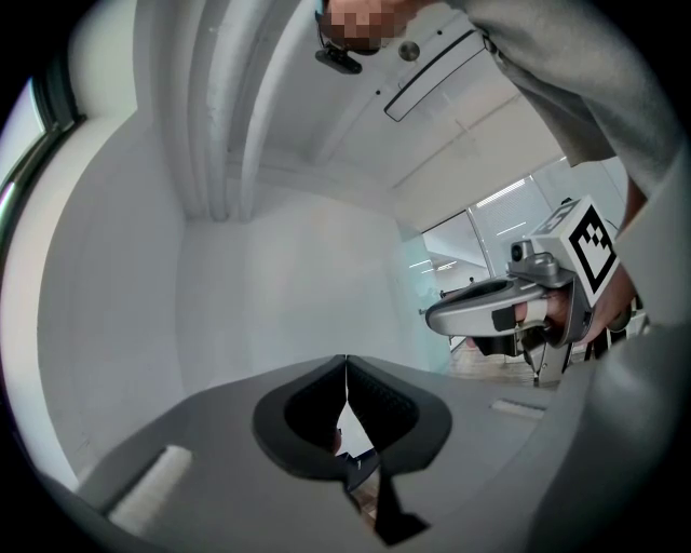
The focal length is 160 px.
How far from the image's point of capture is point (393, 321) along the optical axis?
1.681 meters

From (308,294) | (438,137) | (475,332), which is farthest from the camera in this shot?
(438,137)

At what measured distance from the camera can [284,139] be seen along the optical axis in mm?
1490

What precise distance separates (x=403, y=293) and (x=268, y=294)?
1.469 m

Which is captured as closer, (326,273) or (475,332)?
(475,332)

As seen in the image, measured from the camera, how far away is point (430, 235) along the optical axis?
2758mm

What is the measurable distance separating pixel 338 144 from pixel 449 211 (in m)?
1.857

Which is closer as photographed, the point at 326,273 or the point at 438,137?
the point at 326,273

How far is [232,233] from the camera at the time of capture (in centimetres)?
102.8

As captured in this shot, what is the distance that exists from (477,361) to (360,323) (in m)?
2.223

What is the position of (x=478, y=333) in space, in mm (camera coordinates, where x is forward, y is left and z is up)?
(119, -119, -51)

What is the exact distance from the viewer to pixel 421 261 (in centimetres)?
229.7

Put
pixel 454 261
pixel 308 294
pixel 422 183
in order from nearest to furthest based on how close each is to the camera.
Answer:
pixel 308 294, pixel 422 183, pixel 454 261

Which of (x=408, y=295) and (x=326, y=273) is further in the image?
(x=408, y=295)

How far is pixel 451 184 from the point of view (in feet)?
6.749

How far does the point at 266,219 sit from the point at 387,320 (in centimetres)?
146.0

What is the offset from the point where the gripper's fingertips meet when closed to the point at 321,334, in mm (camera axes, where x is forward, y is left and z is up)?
(1102, 200, -391)

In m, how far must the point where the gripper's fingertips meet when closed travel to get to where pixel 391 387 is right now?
0.045

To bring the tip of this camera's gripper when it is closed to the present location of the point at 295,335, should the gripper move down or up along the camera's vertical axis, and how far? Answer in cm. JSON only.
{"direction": "down", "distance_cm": 36.8}

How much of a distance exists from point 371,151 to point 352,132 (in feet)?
1.349

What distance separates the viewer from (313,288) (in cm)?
127.2

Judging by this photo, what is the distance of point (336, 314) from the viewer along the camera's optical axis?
52.20 inches

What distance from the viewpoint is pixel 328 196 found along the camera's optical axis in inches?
65.16

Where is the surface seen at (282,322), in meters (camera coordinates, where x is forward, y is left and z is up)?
(1.083, 0.448, -0.322)

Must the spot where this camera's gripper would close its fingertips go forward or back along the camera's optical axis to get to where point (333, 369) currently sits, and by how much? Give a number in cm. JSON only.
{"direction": "back", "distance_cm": 2.0}

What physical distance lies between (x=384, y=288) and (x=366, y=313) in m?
0.380

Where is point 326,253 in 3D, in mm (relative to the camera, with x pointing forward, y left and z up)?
(1416, 171, 206)
